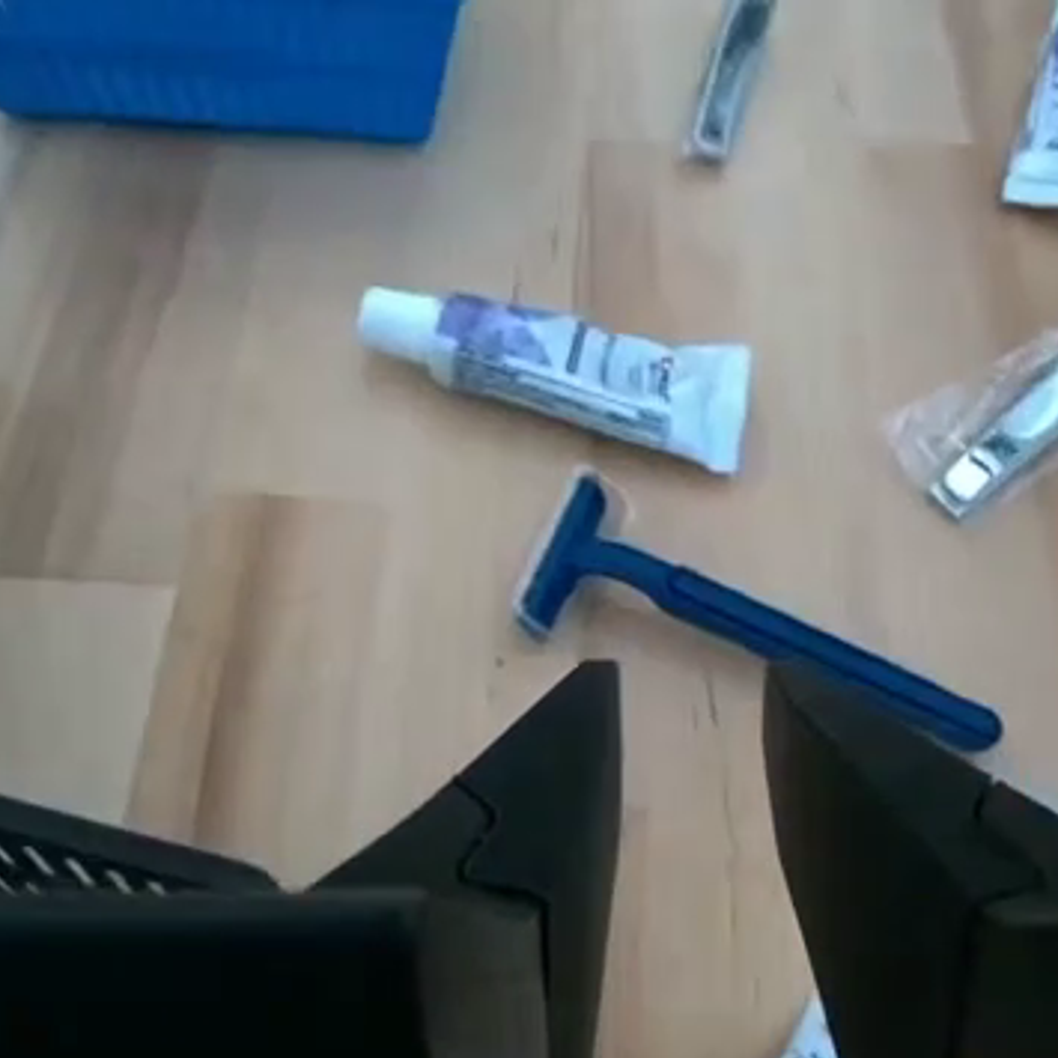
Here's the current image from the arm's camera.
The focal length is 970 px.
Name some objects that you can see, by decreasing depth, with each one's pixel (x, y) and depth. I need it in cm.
- silver nail clipper: [734, 61], 32.5 cm
- white toothpaste tube: [683, 400], 24.9 cm
- blue razor: [576, 549], 22.5 cm

